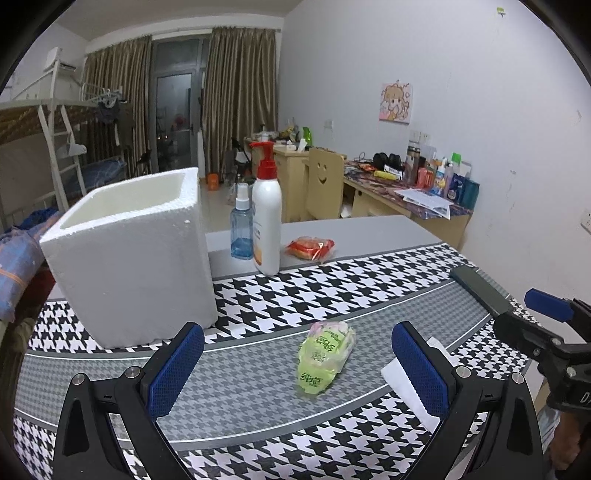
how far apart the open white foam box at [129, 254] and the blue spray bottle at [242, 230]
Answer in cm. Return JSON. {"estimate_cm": 21.8}
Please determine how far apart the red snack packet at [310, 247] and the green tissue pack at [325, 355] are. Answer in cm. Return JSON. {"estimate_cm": 22.4}
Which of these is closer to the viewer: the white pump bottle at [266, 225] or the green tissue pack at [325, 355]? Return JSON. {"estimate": "green tissue pack"}
